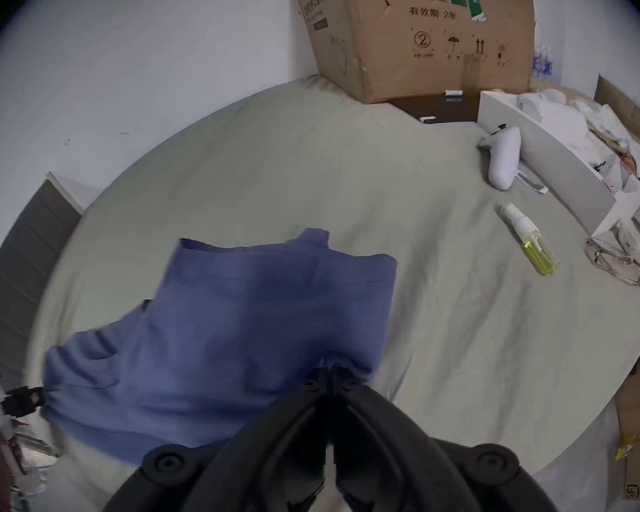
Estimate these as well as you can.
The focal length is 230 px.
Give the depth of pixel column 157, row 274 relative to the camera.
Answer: I'd estimate 248mm.
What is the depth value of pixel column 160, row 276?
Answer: About 244mm.
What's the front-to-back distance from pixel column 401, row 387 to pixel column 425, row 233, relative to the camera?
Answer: Pixel column 425, row 233 is 68mm farther back.
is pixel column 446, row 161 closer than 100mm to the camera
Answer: No
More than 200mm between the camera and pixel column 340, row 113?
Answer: Yes
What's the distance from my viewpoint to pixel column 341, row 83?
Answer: 532mm or so.
